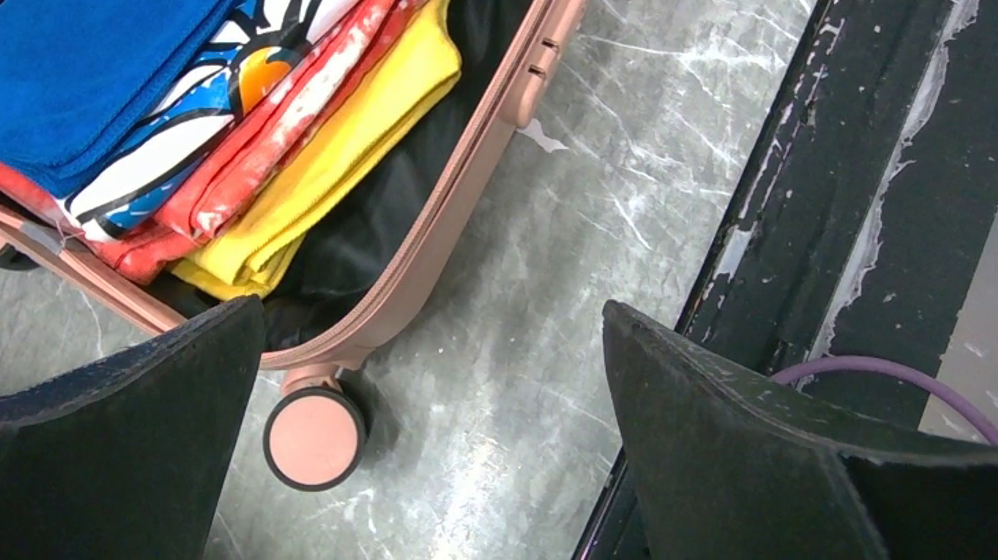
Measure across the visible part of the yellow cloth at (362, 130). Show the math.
Real size ≈ 20.4 cm
Edges: (208, 293), (449, 39)
Apparent size = sqrt((449 - 208)^2 + (293 - 39)^2) = 350 px
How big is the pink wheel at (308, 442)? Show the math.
Real size ≈ 5.4 cm
Edges: (276, 475), (351, 401)
Apparent size = sqrt((351 - 276)^2 + (475 - 401)^2) = 105 px
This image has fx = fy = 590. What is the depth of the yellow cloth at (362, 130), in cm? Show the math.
Depth = focal length * real size / apparent size = 590 * 20.4 / 350 = 34.4 cm
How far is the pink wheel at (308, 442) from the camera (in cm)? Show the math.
Depth = focal length * real size / apparent size = 590 * 5.4 / 105 = 30.3 cm
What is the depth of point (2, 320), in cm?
44.2
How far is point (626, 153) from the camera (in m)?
0.370
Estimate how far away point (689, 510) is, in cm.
9.3
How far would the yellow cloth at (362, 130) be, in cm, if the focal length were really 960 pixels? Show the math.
Depth = focal length * real size / apparent size = 960 * 20.4 / 350 = 56.0 cm
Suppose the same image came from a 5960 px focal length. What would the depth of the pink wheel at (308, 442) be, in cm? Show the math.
Depth = focal length * real size / apparent size = 5960 * 5.4 / 105 = 306.5 cm
